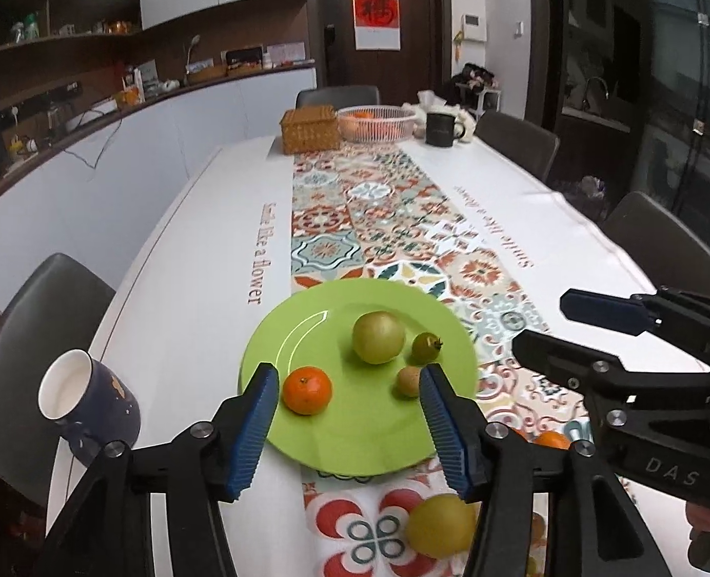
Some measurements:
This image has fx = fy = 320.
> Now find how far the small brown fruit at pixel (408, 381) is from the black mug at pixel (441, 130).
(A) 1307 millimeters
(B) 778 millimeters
(B) 778 millimeters
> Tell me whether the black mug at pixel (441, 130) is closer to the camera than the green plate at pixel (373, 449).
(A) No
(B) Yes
(A) No
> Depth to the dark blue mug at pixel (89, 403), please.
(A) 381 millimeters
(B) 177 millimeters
(B) 177 millimeters
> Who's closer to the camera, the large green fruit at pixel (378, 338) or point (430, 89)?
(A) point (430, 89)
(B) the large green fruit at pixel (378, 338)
(B) the large green fruit at pixel (378, 338)
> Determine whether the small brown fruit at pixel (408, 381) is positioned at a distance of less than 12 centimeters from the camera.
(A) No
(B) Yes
(A) No
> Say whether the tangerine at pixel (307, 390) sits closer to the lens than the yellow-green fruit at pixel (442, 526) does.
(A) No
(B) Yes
(A) No
